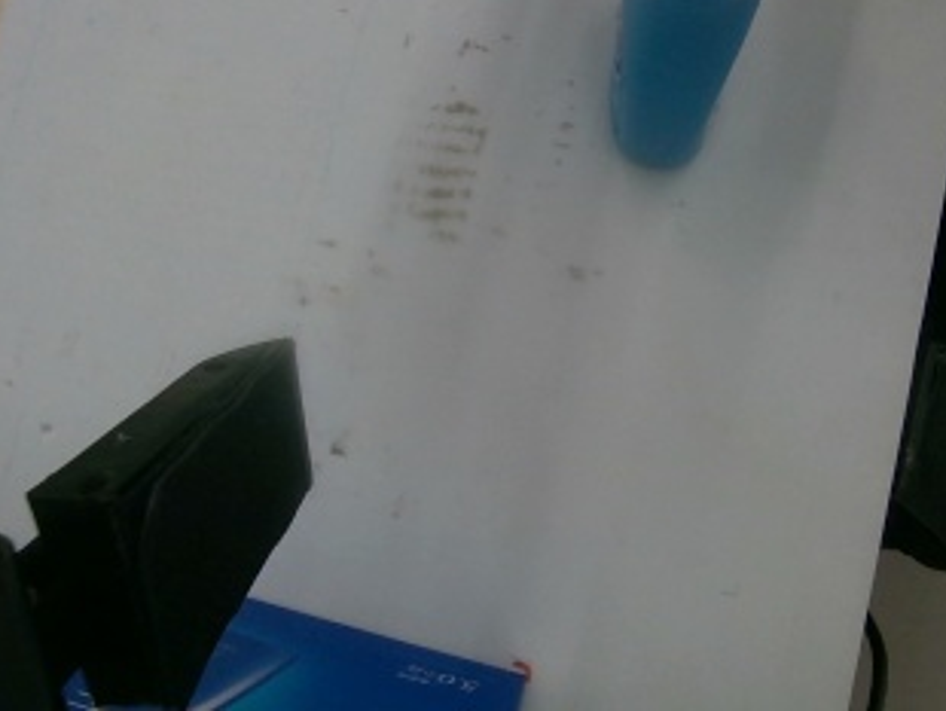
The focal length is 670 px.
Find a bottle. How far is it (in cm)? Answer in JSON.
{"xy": [678, 62], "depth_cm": 22.2}
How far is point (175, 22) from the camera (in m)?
0.352
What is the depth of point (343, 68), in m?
0.343
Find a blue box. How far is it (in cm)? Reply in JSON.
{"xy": [346, 672], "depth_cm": 26.7}
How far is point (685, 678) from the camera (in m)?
0.300
